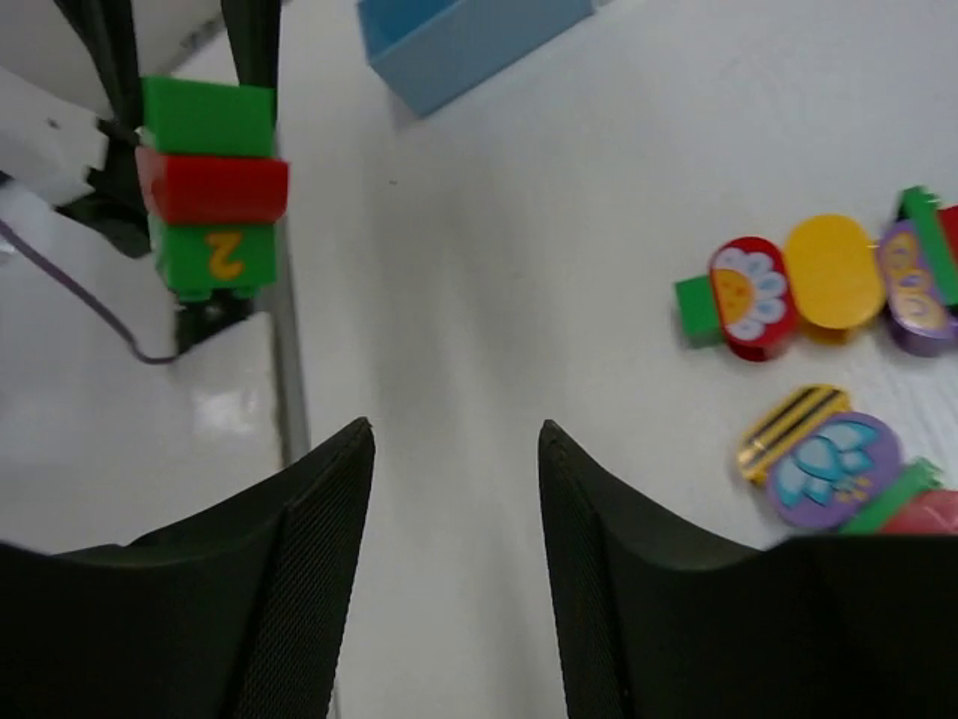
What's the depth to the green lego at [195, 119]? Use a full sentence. The depth of the green lego at [195, 119] is 0.160 m.
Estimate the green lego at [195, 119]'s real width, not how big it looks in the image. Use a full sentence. The estimated width of the green lego at [195, 119] is 0.019 m.
